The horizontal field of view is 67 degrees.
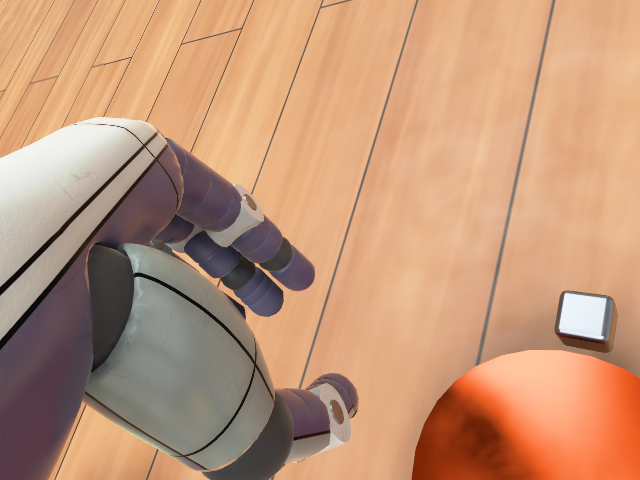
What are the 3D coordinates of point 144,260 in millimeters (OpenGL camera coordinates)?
(-30, -3, -83)

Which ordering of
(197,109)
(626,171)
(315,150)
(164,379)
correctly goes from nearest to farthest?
(164,379)
(626,171)
(315,150)
(197,109)

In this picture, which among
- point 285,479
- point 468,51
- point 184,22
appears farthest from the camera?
point 184,22

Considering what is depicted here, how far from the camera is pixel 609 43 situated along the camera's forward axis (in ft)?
0.98

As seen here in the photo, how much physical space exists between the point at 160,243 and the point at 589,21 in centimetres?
30.2

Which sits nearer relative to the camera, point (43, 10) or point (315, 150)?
point (315, 150)

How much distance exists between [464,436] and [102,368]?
16.1 centimetres

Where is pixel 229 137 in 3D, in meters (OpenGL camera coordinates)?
(-0.089, 0.100, -0.476)

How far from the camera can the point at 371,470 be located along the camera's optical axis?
27.5cm

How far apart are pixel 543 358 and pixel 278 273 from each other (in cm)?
11.1

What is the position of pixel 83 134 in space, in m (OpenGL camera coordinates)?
(-0.050, 0.022, -0.102)

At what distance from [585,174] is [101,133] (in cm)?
26.1

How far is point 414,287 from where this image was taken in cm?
30.5

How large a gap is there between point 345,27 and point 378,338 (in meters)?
0.29

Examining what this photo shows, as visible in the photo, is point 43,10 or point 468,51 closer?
point 468,51

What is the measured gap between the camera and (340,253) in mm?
347

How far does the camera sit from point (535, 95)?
12.26 inches

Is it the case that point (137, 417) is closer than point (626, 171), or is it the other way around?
point (137, 417)

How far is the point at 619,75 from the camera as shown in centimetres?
28.6

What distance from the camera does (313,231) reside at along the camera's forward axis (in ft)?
1.21

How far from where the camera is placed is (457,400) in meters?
0.20

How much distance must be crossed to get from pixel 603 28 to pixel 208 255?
0.944 feet

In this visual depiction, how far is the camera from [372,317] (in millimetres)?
313
